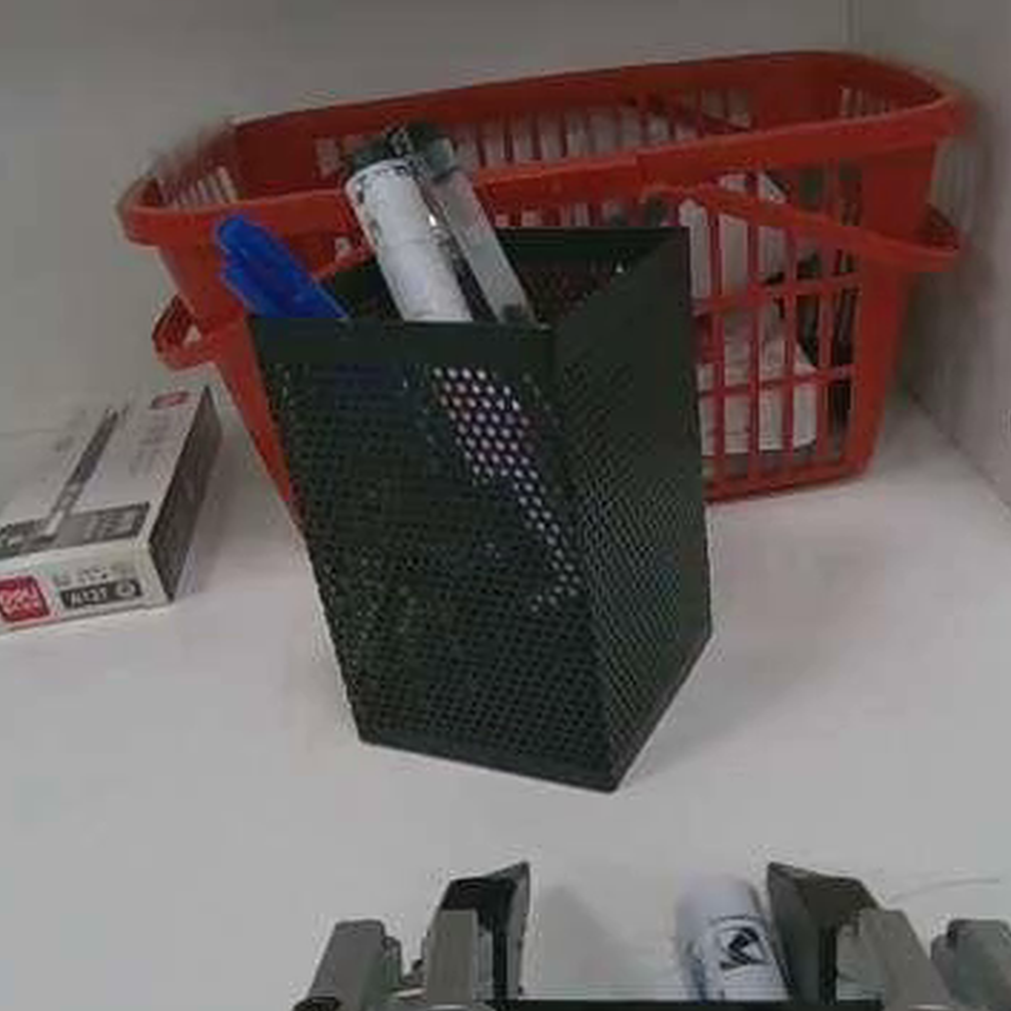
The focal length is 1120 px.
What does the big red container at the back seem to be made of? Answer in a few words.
plastic
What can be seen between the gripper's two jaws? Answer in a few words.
a white cylinder with black markings
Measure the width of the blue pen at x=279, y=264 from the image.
14 millimeters
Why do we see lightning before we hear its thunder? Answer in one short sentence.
Light travels much faster than sound.
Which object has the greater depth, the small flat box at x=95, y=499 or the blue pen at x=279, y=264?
the small flat box
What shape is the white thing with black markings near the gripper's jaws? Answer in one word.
cylindrical
